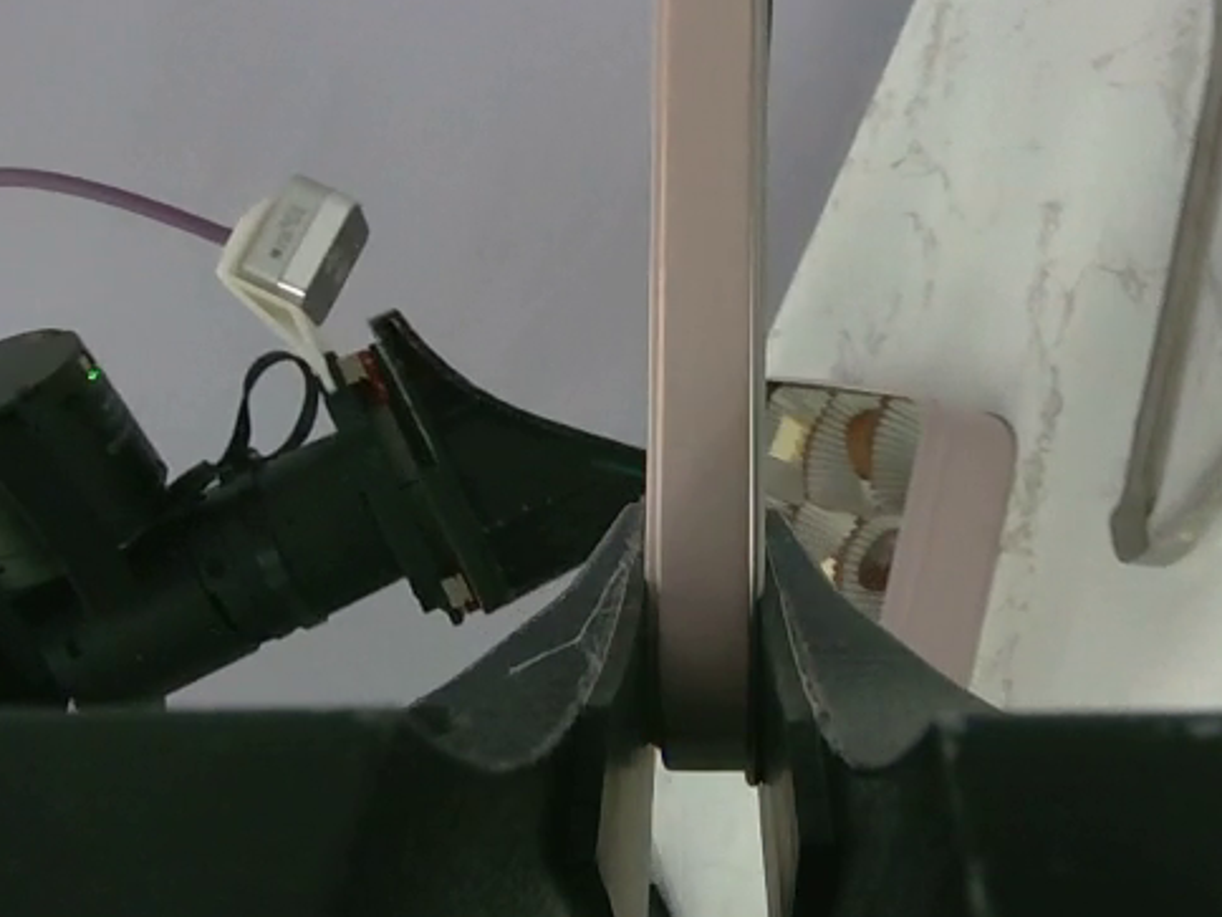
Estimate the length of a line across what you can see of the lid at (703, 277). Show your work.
Actual size ≈ 1.2 cm
Endpoints: (649, 277), (760, 279)
Size in pixels = √((760 − 649)² + (279 − 277)²) = 111 px
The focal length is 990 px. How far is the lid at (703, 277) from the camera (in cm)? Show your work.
Depth = focal length × actual size ÷ size in pixels = 990 × 1.2 ÷ 111 = 10.7 cm
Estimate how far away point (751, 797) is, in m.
0.57
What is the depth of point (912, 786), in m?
0.04
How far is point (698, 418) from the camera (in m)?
0.11
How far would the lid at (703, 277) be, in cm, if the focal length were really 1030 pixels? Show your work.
Depth = focal length × actual size ÷ size in pixels = 1030 × 1.2 ÷ 111 = 11.1 cm
